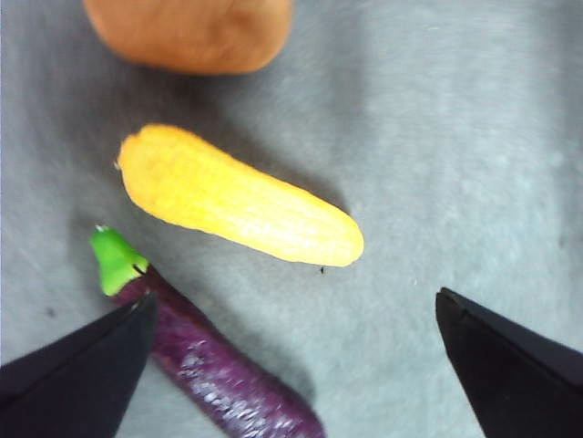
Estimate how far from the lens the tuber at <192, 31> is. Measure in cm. 17.8 cm.
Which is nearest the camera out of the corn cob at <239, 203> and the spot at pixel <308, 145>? The corn cob at <239, 203>.
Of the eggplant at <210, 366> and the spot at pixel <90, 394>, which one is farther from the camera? The eggplant at <210, 366>.
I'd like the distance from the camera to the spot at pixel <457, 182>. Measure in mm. 282 mm.
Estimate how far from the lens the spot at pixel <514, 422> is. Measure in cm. 9.5 cm.
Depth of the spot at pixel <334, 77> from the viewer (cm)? 25.2 cm.
